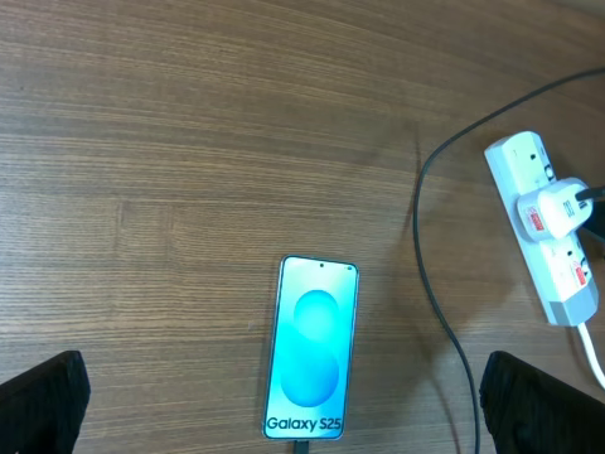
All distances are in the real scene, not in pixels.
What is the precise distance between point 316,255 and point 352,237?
1.50 inches

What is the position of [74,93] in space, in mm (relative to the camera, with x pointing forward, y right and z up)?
(299, -170, 99)

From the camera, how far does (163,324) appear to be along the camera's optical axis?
0.998 ft

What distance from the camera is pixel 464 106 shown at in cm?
43.5

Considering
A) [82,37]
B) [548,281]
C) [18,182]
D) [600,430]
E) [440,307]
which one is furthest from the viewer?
[548,281]

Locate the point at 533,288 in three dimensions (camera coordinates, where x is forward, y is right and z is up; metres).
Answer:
(0.443, 0.248, -0.066)

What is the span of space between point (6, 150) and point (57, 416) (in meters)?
0.27

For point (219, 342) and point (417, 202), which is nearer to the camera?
point (219, 342)

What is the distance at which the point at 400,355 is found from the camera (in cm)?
37.5

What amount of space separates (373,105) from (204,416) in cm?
30.9

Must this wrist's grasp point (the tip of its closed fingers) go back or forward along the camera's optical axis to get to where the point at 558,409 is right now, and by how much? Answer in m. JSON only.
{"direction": "back", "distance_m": 0.024}

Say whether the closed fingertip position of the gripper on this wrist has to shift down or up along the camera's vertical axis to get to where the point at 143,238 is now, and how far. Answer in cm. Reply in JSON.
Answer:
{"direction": "up", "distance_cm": 2.5}

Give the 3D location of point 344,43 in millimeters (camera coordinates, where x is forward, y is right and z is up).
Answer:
(389, 40, 174)

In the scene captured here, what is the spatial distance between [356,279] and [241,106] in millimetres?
177

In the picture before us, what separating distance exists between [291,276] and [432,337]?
15.6cm

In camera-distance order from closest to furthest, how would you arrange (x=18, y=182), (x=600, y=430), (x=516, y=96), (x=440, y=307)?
(x=600, y=430)
(x=18, y=182)
(x=440, y=307)
(x=516, y=96)

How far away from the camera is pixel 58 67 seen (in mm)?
297

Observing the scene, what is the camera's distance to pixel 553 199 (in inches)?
15.24

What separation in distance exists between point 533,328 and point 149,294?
0.39 m

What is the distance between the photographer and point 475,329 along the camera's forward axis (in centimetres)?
41.0

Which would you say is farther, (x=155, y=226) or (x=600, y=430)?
(x=155, y=226)

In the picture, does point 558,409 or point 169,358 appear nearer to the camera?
point 558,409

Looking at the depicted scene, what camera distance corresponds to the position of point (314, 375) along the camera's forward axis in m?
0.33

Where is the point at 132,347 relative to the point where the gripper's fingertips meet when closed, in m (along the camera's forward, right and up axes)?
(0.200, -0.121, -0.054)

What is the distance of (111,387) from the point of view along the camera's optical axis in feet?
0.94

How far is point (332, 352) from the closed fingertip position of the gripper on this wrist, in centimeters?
25.8

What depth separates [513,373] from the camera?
85mm
